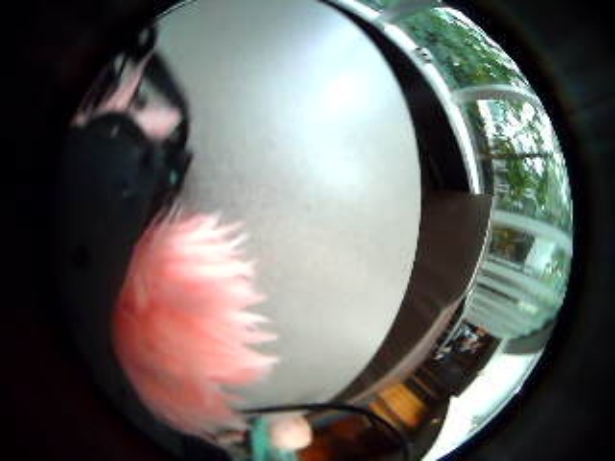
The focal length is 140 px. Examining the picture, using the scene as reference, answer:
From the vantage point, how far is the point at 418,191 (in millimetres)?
70

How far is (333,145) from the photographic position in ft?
0.18

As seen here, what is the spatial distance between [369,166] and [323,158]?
0.02 m

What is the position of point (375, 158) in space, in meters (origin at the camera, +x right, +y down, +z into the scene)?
(0.030, -0.030, 0.061)

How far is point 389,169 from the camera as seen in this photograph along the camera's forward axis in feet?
0.21

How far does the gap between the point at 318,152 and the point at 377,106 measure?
0.146 ft

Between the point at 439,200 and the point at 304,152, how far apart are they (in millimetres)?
1025

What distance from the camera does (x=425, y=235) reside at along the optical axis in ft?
2.10

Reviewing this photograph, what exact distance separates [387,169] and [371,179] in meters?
0.01

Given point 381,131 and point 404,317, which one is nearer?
point 381,131

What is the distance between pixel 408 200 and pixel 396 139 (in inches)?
1.32

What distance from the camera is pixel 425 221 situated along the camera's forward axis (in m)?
0.69

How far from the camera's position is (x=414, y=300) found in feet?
1.56

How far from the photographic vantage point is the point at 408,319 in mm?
435

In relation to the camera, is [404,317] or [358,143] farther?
[404,317]

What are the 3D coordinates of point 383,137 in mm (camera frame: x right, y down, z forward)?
(35, -42, 61)

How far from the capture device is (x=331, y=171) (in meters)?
0.06

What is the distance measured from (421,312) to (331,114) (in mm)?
687

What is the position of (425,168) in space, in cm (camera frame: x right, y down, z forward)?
(74.8, -35.8, 76.1)

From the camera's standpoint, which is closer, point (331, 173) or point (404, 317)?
point (331, 173)

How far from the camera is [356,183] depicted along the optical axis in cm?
6.1
